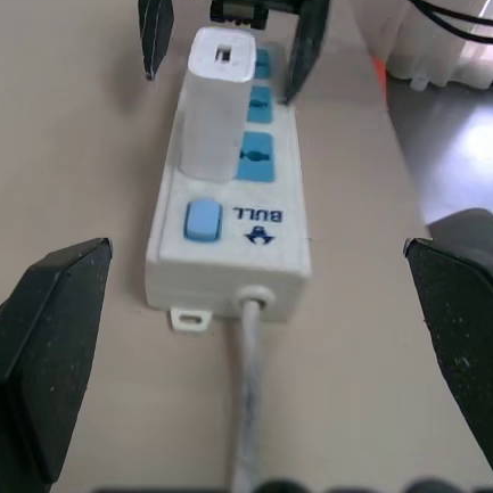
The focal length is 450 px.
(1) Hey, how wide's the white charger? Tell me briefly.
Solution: Best guess: 22 millimeters.
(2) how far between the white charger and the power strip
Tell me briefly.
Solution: 44 millimeters
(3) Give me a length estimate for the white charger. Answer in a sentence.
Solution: I'd put the white charger at 55 millimeters.
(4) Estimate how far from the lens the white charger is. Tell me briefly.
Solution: About 149 millimeters.
